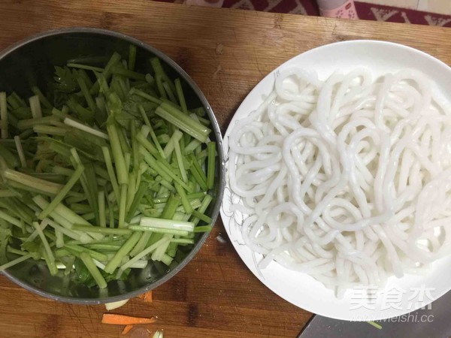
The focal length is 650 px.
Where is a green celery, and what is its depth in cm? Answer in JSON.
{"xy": [117, 154], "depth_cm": 49.6}
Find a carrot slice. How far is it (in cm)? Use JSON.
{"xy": [125, 319], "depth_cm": 57.8}
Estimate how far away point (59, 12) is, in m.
0.563
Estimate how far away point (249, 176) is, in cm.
55.2
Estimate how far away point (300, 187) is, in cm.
53.6
